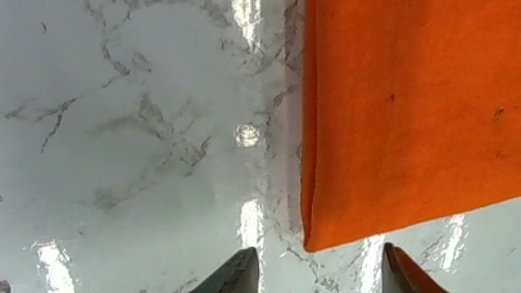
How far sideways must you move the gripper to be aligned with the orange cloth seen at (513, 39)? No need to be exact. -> Estimate: 6 cm right.
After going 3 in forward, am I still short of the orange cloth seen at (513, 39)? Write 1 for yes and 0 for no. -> 0
